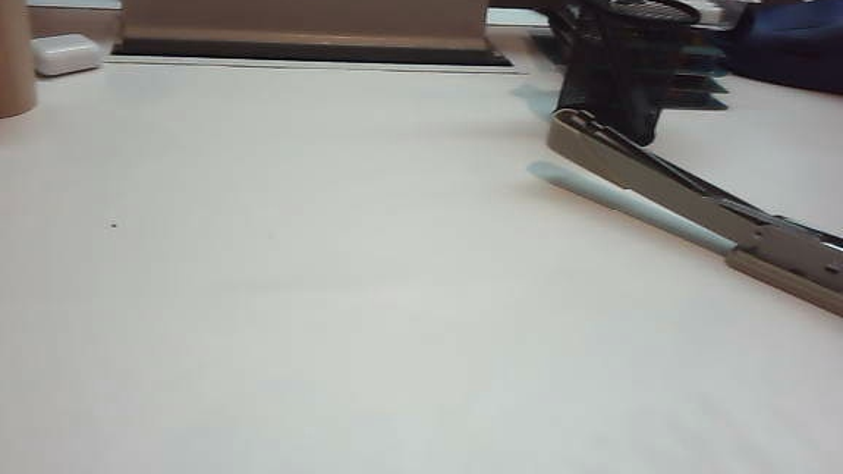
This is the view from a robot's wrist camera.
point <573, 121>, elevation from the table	4.0 centimeters
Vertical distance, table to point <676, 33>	8.4 centimeters
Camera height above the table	21.1 centimeters
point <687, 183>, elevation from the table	2.8 centimeters
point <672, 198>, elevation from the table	1.8 centimeters
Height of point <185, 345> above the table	0.0 centimeters
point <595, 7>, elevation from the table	9.3 centimeters
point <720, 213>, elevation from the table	2.2 centimeters
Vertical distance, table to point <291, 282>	0.0 centimeters
